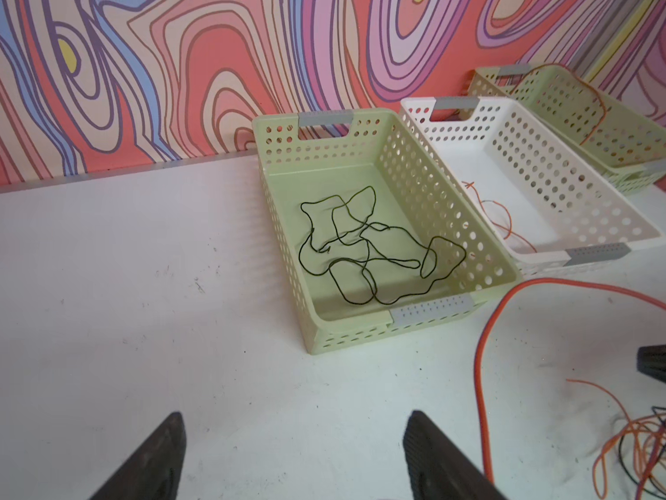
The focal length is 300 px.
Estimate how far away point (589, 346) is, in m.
0.338
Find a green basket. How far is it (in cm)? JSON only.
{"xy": [377, 157], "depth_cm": 47.5}
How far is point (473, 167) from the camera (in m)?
0.506
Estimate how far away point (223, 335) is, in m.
0.307
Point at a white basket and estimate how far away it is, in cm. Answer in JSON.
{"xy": [498, 150], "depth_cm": 51.8}
